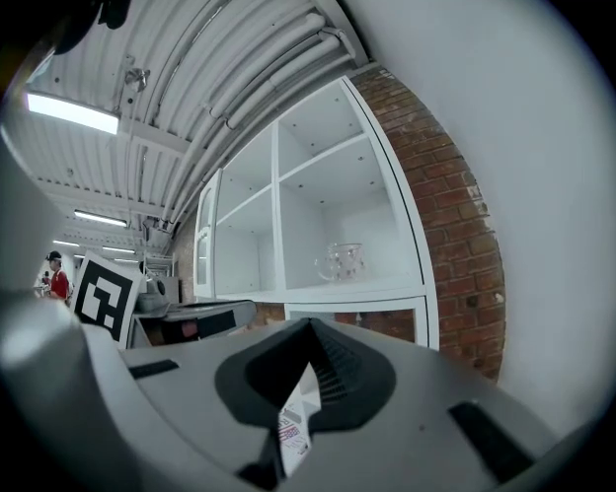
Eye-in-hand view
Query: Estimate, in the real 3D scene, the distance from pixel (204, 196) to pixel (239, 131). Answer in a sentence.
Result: Pixel (239, 131) lies at a distance from pixel (204, 196) of about 78.9 centimeters.
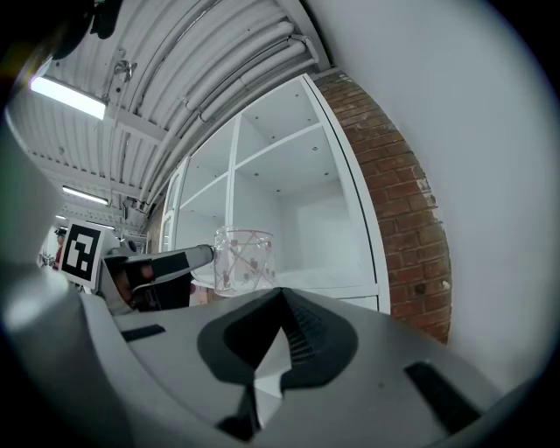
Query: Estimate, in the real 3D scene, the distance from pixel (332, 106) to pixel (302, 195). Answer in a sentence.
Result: Pixel (302, 195) lies at a distance from pixel (332, 106) of about 61.6 centimeters.
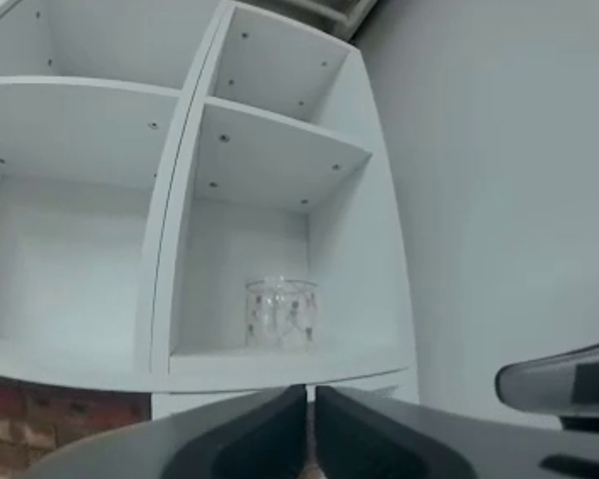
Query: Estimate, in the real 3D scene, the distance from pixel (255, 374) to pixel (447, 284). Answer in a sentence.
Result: Pixel (447, 284) lies at a distance from pixel (255, 374) of about 58.1 centimeters.
